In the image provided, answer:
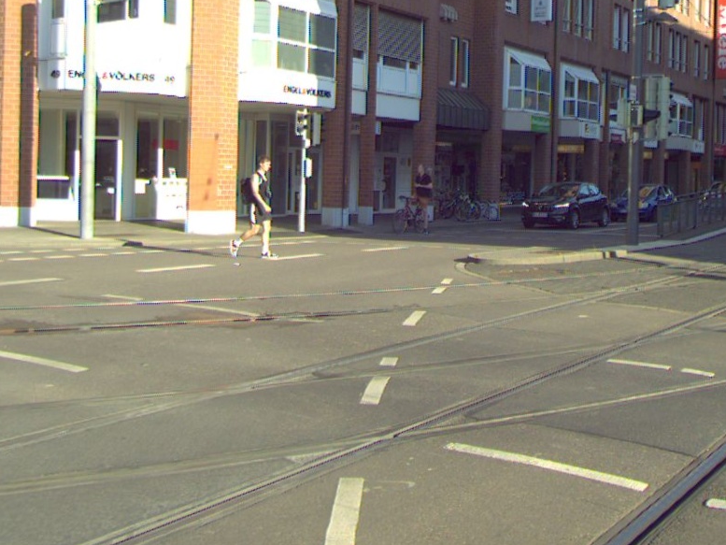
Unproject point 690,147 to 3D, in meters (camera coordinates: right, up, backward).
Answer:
(21.41, 7.89, -59.72)

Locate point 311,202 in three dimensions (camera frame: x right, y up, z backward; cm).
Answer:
(-182, 241, -3250)

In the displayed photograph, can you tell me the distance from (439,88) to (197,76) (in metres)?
12.2

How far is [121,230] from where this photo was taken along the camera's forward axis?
20.5m

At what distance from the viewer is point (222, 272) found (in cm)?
1273

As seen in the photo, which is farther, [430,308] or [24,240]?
[24,240]

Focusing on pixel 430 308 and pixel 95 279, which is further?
pixel 95 279

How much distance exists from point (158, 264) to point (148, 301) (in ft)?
13.0

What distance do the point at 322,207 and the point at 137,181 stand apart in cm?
593

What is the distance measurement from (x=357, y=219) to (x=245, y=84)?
5731 millimetres

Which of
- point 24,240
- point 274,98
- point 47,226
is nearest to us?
point 24,240

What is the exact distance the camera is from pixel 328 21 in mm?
25455

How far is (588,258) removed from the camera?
15268mm

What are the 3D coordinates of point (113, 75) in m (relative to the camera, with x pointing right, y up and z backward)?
(-5.98, 4.54, -21.70)

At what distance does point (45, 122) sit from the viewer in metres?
27.1

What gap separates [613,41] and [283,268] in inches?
1414

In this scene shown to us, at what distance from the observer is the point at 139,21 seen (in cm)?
2170

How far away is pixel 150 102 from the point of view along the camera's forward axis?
26038 millimetres

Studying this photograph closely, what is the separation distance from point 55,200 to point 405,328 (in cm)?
1892

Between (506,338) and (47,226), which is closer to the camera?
(506,338)

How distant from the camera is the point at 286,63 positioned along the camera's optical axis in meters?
24.1

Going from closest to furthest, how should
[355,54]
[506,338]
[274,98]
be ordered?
[506,338] → [274,98] → [355,54]

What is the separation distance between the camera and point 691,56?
55.9m
